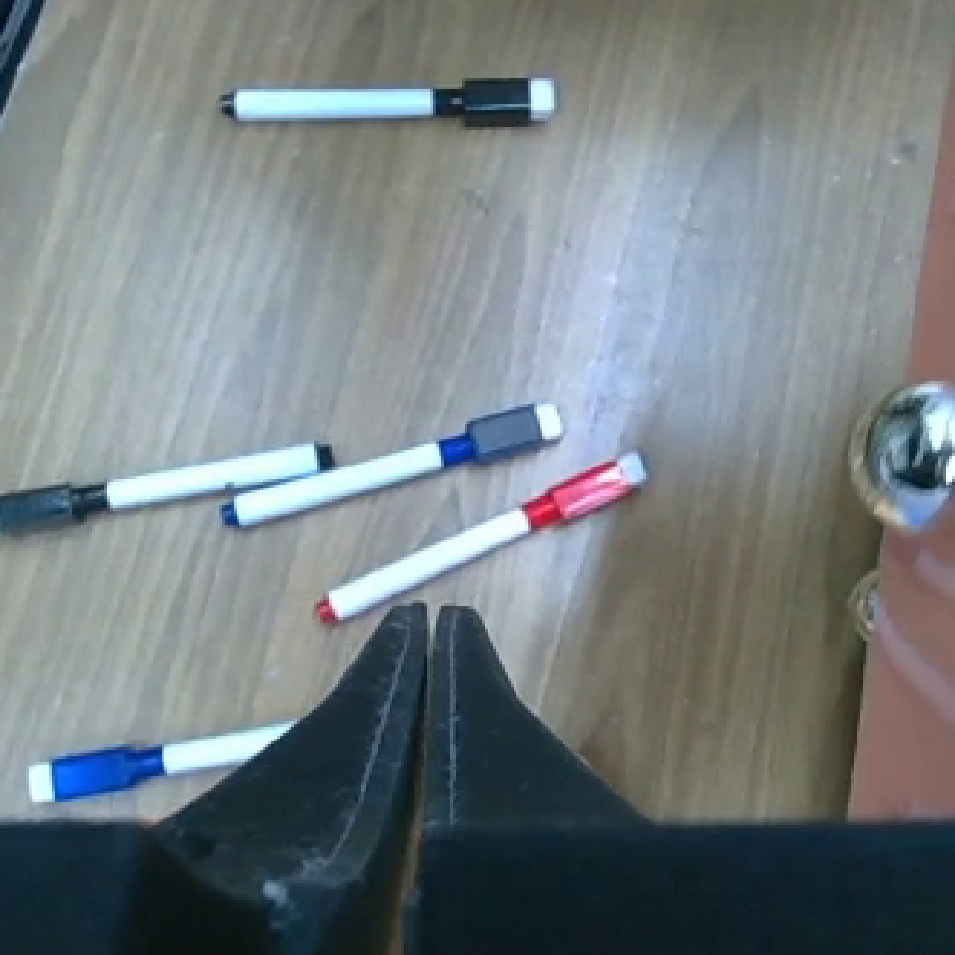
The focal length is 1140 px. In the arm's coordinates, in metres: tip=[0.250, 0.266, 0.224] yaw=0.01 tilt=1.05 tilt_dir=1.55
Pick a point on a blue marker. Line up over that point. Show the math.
Blue marker: pixel (523, 428)
Where the gripper would land: (422, 666)
Gap right in the image ≈ 0.033 m
Gap up in the image ≈ 0.074 m
Image right, in the arm's axes = (cos(yaw), sin(yaw)) = (cos(0.01), sin(0.01)) = (1.000, 0.010)
Image up, in the arm's axes = (-sin(yaw), cos(yaw)) = (-0.010, 1.000)
Move = gap right × image right + gap up × image up = 0.033 × (1.000, 0.010) + 0.074 × (-0.010, 1.000) = (0.032, 0.074) m
Goal = tip + move = (0.250, 0.266) + (0.032, 0.074) = (0.282, 0.340) m
Distance to move = √(0.032² + 0.074²) = 0.081 m
Lined up to begin with (within 0.02 m)? 0.081 ≥ 0.02, so no
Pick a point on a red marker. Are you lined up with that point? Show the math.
Red marker: pixel (621, 477)
Where the gripper would land: (422, 666)
Gap right in the image ≈ 0.063 m
Gap up in the image ≈ 0.057 m
Image right, in the arm's axes = (cos(yaw), sin(yaw)) = (cos(0.01), sin(0.01)) = (1.000, 0.010)
Image up, in the arm's axes = (-sin(yaw), cos(yaw)) = (-0.010, 1.000)
Move = gap right × image right + gap up × image up = 0.063 × (1.000, 0.010) + 0.057 × (-0.010, 1.000) = (0.062, 0.058) m
Goal = tip + move = (0.250, 0.266) + (0.062, 0.058) = (0.312, 0.324) m
Distance to move = √(0.062² + 0.058²) = 0.085 m
Lined up (within 0.02 m)? 0.085 ≥ 0.02, so no
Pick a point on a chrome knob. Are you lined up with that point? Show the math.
Chrome knob: pixel (936, 448)
Where the gripper would land: (422, 666)
Gap right in the image ≈ 0.069 m
Gap up in the image ≈ 0.024 m
Image right, in the arm's axes = (cos(yaw), sin(yaw)) = (cos(0.01), sin(0.01)) = (1.000, 0.010)
Image up, in the arm's axes = (-sin(yaw), cos(yaw)) = (-0.010, 1.000)
Move = gap right × image right + gap up × image up = 0.069 × (1.000, 0.010) + 0.024 × (-0.010, 1.000) = (0.069, 0.025) m
Goal = tip + move = (0.250, 0.266) + (0.069, 0.025) = (0.319, 0.291) m
Distance to move = √(0.069² + 0.025²) = 0.073 m
Lined up (within 0.02 m)? 0.073 ≥ 0.02, so no
